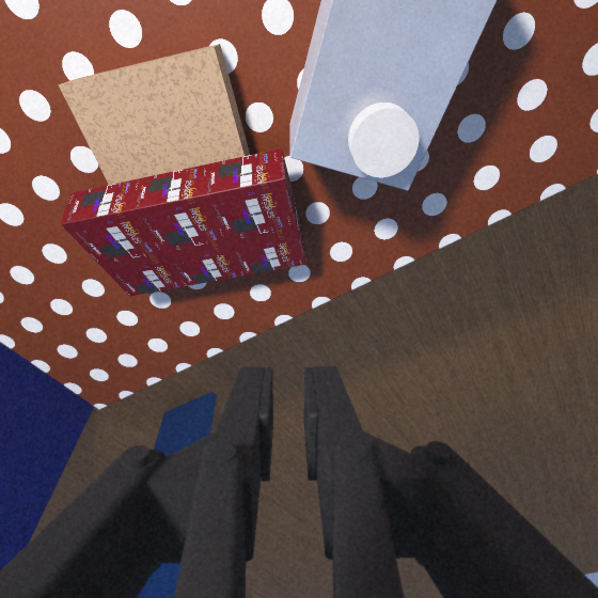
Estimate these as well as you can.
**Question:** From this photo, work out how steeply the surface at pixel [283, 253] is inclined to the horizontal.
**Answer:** 19 deg

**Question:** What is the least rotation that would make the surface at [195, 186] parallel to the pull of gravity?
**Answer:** 19 deg

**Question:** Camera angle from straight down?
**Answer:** 37 deg

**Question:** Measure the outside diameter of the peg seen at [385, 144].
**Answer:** 37 mm

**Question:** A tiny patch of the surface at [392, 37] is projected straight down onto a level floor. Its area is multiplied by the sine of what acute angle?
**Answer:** 90 deg

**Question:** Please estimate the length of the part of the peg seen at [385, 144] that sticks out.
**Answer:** 15 mm

